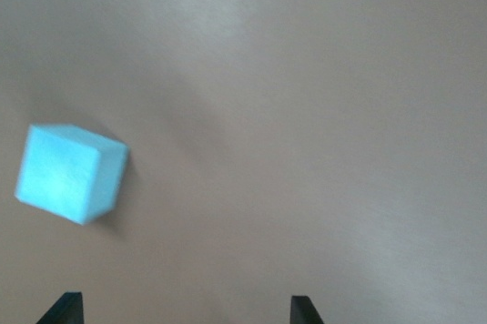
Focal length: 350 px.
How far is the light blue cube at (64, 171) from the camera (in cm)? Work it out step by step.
Real size: about 8.2 cm
Edge pixels: (22, 160), (118, 186)
Size in the image = sqrt((118 - 22)^2 + (186 - 160)^2) = 99 px
Depth = focal length * real size / size in the image = 350 * 8.2 / 99 = 29.0 cm
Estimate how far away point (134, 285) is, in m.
0.343
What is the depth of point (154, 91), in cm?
31.3
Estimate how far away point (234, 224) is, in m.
0.320
